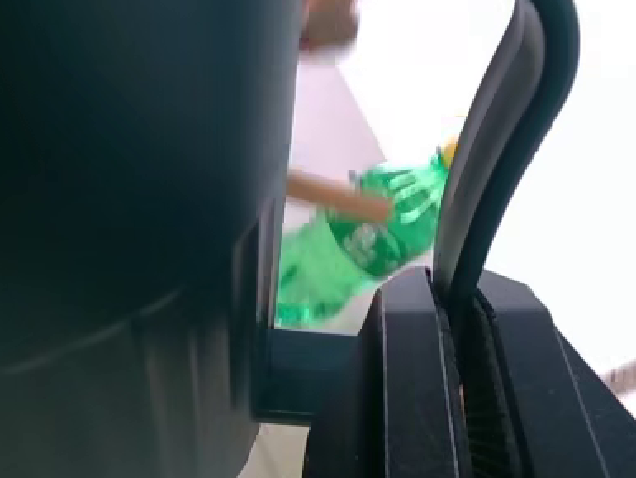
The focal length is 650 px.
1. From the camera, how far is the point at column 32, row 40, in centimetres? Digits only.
5.2
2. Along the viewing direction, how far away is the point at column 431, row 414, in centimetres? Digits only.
6.3
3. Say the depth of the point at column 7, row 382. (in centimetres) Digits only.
6.9
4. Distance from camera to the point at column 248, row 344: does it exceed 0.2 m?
nope
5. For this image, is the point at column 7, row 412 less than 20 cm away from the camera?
yep
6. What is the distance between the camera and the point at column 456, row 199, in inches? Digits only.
3.0
